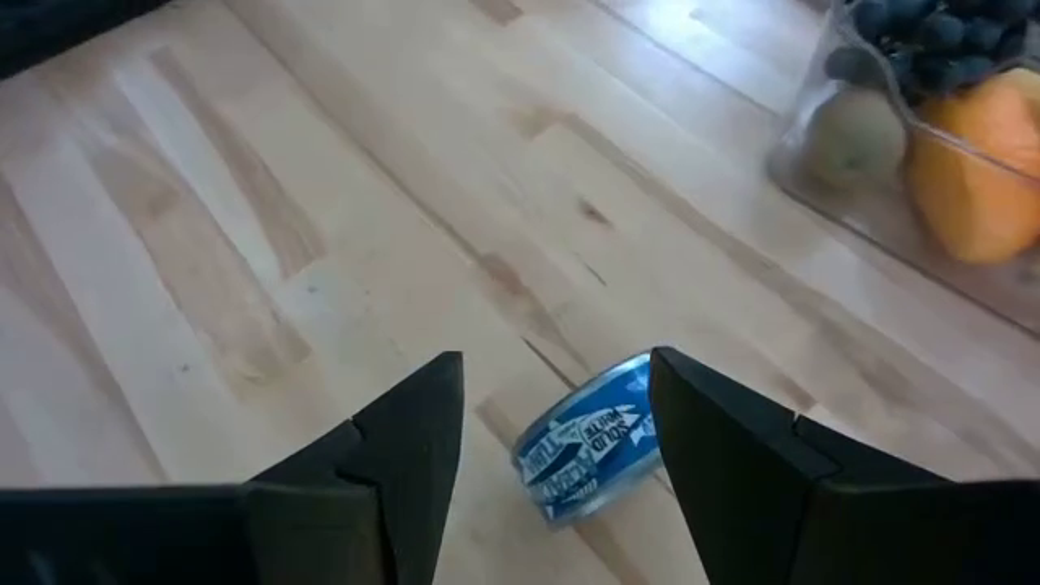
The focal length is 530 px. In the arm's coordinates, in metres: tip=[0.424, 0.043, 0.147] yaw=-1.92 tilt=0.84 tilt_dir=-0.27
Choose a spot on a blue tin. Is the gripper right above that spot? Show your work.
Blue tin: at (587, 452)
Going straight down, the gripper lands at: (569, 449)
Error right in the image ≈ 0.006 m
Error up in the image ≈ -0.001 m
Image right, in the arm's axes = (cos(yaw), sin(yaw)) = (cos(-1.92), sin(-1.92)) = (-0.342, -0.940)
Image up, in the arm's axes = (-sin(yaw), cos(yaw)) = (0.940, -0.342)
Move = error right · image right + error up · image up = 0.006 · (-0.342, -0.940) + (-0.001) · (0.940, -0.342) = (-0.003, -0.005) m
New position = tip + move = (0.424, 0.043) + (-0.003, -0.005) = (0.421, 0.038) m
Distance to move = √((-0.003)² + (-0.005)²) = 0.006 m
Lined up (within 0.02 m)? 0.006 < 0.02, so yes
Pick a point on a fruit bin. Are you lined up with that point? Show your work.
Fruit bin: at (865, 202)
Going straight down, the gripper lands at: (569, 449)
Error right in the image ≈ 0.176 m
Error up in the image ≈ 0.150 m
Image right, in the arm's axes = (cos(yaw), sin(yaw)) = (cos(-1.92), sin(-1.92)) = (-0.342, -0.940)
Image up, in the arm's axes = (-sin(yaw), cos(yaw)) = (0.940, -0.342)
Move = error right · image right + error up · image up = 0.176 · (-0.342, -0.940) + 0.150 · (0.940, -0.342) = (0.081, -0.217) m
New position = tip + move = (0.424, 0.043) + (0.081, -0.217) = (0.505, -0.174) m
Distance to move = √(0.081² + (-0.217)²) = 0.232 m
Lined up (within 0.02 m)? 0.232 ≥ 0.02, so no
